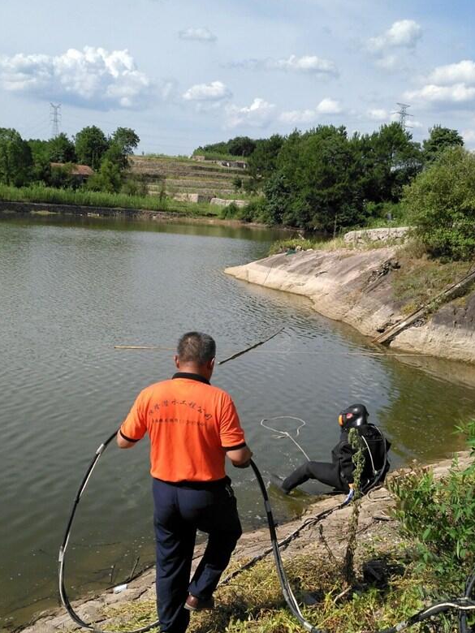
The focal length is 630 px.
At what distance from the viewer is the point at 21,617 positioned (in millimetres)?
5986

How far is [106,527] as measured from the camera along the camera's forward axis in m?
7.64

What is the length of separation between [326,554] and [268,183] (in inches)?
2798

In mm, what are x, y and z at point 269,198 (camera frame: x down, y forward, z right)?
(-13384, 72870, 3764)

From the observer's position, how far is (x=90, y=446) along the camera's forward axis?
999 centimetres

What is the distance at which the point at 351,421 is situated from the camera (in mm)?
7401

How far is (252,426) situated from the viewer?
11367 mm

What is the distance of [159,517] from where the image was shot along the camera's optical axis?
168 inches

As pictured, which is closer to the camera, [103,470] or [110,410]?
[103,470]

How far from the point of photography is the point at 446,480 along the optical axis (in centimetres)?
452

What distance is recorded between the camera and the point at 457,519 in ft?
12.6

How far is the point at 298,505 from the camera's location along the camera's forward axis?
27.7 feet

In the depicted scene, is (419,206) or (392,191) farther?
(392,191)

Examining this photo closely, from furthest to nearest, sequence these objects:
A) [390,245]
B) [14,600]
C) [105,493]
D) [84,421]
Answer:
[390,245] → [84,421] → [105,493] → [14,600]

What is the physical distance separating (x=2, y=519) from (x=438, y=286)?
15836 mm

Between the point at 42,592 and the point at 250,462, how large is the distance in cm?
336

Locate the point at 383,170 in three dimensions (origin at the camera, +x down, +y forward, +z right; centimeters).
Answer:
(-1493, 6540, 1509)

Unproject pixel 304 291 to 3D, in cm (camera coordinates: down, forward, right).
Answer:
(-110, 2831, 301)

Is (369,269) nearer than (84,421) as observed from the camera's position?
No

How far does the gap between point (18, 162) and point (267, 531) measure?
261 feet

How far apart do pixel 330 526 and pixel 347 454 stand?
1.03 metres

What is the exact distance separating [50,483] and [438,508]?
6.27 m

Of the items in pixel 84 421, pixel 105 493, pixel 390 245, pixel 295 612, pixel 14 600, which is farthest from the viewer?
pixel 390 245
